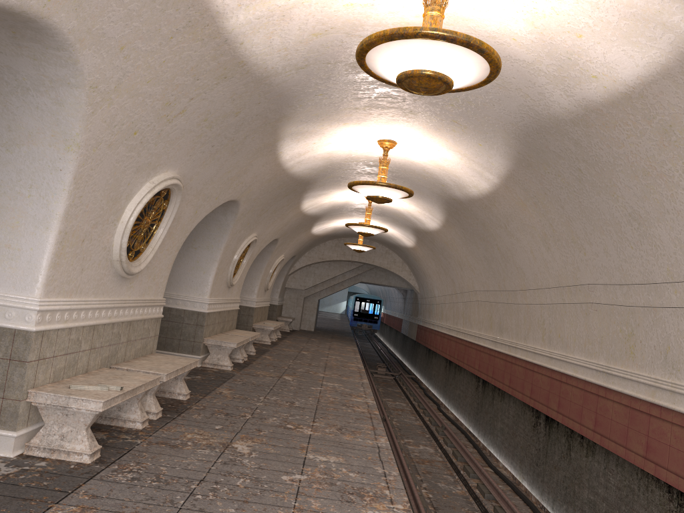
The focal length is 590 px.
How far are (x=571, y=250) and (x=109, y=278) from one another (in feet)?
18.3

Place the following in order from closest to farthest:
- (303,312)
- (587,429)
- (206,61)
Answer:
(206,61) → (587,429) → (303,312)

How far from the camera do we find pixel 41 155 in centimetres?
446

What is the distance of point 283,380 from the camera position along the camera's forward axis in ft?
34.1

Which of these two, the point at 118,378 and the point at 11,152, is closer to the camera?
the point at 11,152

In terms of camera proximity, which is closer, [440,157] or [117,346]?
[117,346]

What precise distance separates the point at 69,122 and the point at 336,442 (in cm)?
419

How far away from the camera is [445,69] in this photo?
3905mm

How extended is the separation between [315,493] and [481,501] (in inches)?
186

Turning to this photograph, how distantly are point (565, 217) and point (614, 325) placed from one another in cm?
143

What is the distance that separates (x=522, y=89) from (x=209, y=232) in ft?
20.6

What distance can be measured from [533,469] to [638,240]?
477 centimetres

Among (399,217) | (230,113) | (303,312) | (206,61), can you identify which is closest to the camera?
(206,61)

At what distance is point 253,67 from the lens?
5.45 meters

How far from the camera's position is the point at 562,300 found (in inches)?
331

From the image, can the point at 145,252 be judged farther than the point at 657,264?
Yes

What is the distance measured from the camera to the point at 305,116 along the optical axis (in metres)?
7.40

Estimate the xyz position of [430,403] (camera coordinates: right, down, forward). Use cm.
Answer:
(252, 417, 1686)

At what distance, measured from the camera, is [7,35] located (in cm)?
355

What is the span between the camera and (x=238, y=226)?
10.6 m

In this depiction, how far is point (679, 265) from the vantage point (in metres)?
5.39

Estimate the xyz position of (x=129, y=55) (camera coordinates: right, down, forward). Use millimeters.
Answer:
(-1473, -1394, 4113)

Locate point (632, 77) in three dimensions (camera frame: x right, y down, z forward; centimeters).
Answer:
(222, -137, 454)
